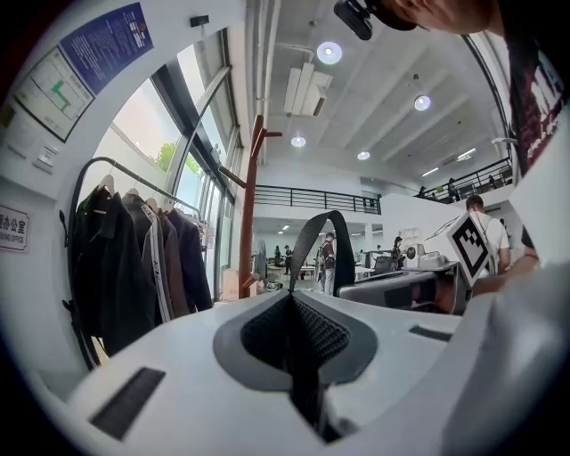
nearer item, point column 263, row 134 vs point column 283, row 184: point column 263, row 134
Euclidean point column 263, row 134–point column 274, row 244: 5.17m
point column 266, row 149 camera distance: 4.96m
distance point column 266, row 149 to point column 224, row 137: 2.59m
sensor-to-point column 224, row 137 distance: 2.67m
